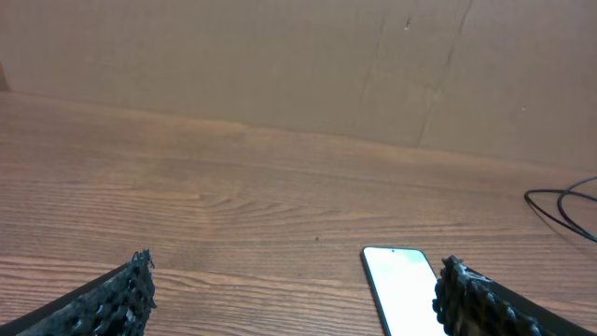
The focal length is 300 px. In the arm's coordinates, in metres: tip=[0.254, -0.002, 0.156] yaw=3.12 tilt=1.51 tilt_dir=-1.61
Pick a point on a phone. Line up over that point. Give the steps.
Phone: pixel (401, 275)
Going straight down, the gripper lands: below the picture
Gap right in the picture: about 0.138 m
Gap up in the picture: about 0.152 m
Picture right, in the arm's axes = (cos(yaw), sin(yaw)) = (cos(3.12), sin(3.12)) = (-1.000, 0.022)
Picture up, in the arm's axes = (-sin(yaw), cos(yaw)) = (-0.022, -1.000)
Move = gap right * picture right + gap up * picture up = 0.138 * (-1.000, 0.022) + 0.152 * (-0.022, -1.000) = (-0.141, -0.149) m
Target = tip + move = (0.254, -0.002) + (-0.141, -0.149) = (0.113, -0.151) m
Length of the move = sqrt((-0.141)^2 + (-0.149)^2) = 0.205 m
Lined up before moving (within 0.02 m)? 0.205 >= 0.02, so no
